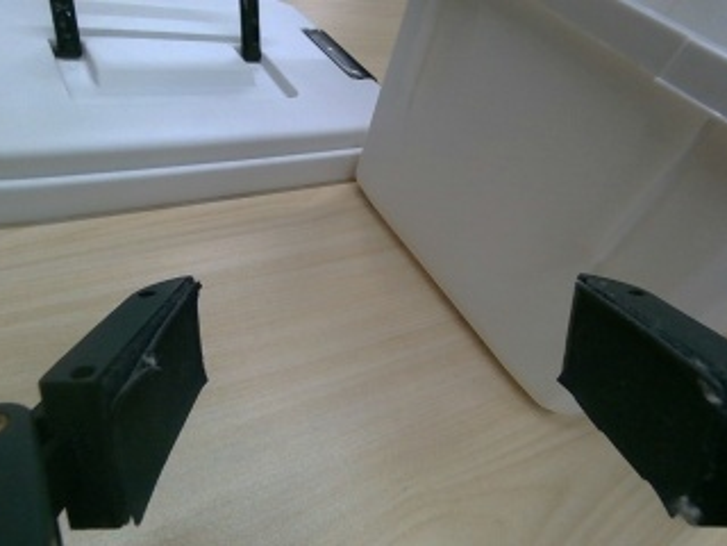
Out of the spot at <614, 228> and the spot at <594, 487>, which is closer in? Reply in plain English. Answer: Closer: the spot at <614, 228>
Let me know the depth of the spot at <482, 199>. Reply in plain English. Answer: Looks like 0.199 metres.
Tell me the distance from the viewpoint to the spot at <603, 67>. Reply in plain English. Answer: The depth is 0.152 metres.
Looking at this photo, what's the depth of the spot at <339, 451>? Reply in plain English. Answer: The spot at <339, 451> sits about 0.164 metres away.
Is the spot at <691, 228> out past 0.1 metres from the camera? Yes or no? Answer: Yes.
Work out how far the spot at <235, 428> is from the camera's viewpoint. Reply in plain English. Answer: About 0.159 metres from the camera.
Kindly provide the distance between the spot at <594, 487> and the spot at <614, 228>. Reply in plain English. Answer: About 0.096 metres, straight-line.
